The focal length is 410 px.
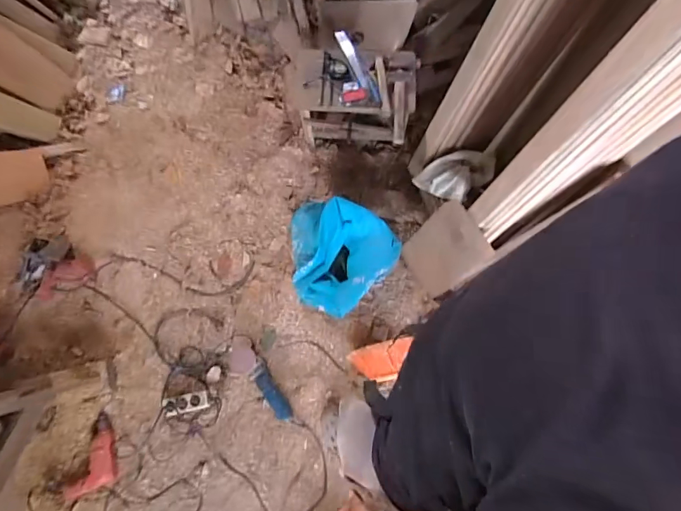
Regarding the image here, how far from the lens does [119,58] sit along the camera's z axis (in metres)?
2.04

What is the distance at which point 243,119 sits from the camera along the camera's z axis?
1.87 m

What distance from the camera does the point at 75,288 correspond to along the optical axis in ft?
5.27

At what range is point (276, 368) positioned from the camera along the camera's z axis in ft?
5.07

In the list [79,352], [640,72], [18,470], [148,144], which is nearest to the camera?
[640,72]

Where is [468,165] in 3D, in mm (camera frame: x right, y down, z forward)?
(458, -321, 1483)

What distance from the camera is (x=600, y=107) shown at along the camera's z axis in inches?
31.58

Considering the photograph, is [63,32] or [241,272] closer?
[241,272]

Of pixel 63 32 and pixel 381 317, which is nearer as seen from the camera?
pixel 381 317

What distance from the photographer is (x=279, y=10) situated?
1902 mm

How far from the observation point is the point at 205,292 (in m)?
1.65

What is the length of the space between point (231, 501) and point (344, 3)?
77.17 inches

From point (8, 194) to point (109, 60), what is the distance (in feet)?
2.71

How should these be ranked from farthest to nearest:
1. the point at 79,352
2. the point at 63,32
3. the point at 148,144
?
the point at 63,32 > the point at 148,144 > the point at 79,352

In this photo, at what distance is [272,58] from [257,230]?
0.89 m

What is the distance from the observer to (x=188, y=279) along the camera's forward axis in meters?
1.66

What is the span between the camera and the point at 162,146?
180.5cm

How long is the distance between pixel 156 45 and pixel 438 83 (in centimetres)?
138.1

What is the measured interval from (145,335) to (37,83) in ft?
4.20

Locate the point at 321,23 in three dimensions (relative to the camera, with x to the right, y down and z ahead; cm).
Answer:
(-7.8, -96.3, 172.2)

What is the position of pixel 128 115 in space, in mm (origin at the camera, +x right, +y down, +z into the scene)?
(-973, -641, 1900)

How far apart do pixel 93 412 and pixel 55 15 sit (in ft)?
6.45

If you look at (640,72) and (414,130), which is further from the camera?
(414,130)
